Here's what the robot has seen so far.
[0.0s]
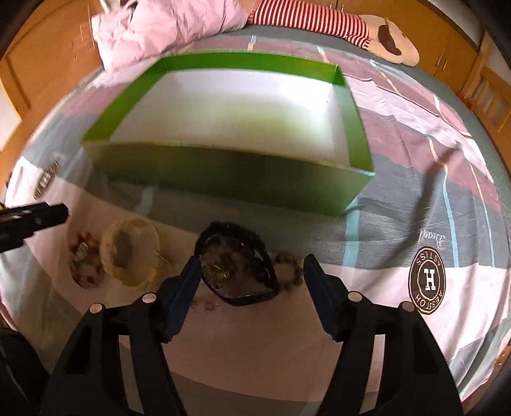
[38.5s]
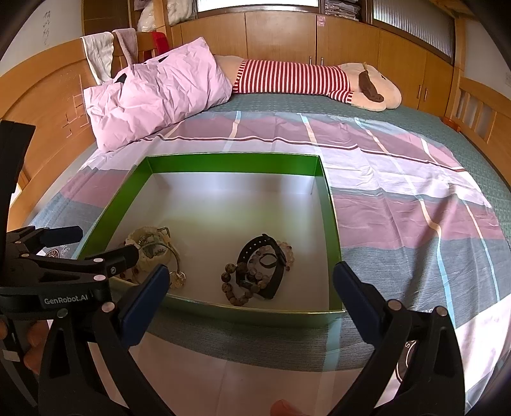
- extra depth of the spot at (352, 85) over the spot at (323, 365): 521 mm.
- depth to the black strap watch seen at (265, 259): 227 mm.
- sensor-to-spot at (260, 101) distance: 693 mm.
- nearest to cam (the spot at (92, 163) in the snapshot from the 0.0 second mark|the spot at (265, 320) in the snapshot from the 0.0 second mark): The spot at (265, 320) in the snapshot from the 0.0 second mark.
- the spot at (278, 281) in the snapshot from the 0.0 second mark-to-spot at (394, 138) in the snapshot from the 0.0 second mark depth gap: 84 mm.
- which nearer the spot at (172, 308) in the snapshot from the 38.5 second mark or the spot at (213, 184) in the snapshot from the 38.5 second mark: The spot at (172, 308) in the snapshot from the 38.5 second mark.
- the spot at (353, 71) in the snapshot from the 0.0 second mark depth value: 354 mm.
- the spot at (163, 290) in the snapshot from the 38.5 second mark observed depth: 87 mm.
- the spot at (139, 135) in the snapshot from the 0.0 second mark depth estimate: 234 mm.
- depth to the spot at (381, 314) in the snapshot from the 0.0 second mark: 61 mm.
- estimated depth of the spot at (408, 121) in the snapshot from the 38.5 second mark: 605 mm.
